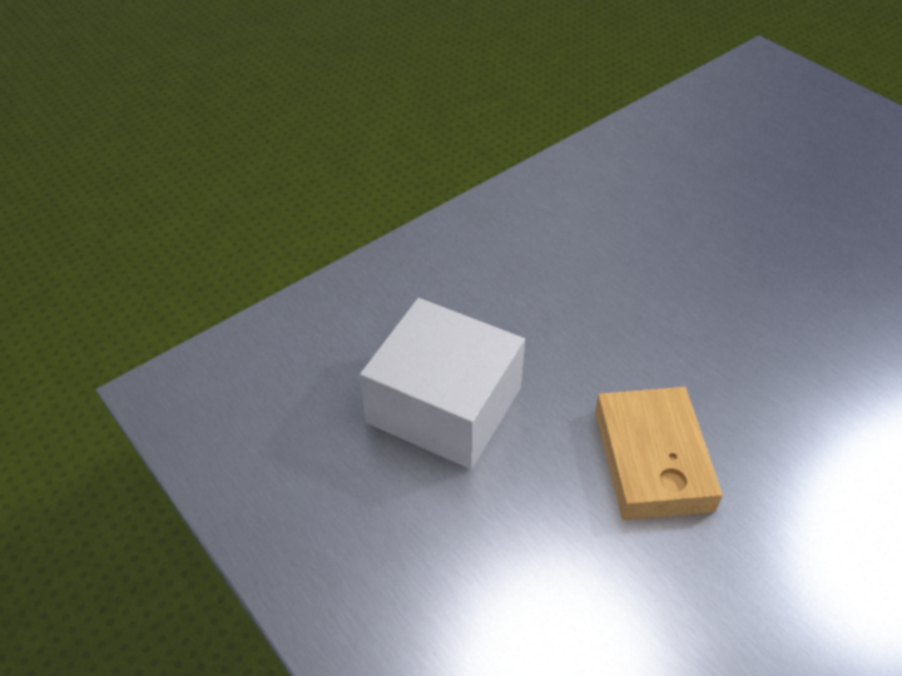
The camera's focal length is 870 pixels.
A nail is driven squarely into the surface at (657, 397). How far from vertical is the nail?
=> Approximately 0 deg.
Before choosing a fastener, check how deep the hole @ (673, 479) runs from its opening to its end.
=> Approximately 8 millimetres.
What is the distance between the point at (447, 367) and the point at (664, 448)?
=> Approximately 211 millimetres.
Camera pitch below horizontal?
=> Approximately 49 deg.
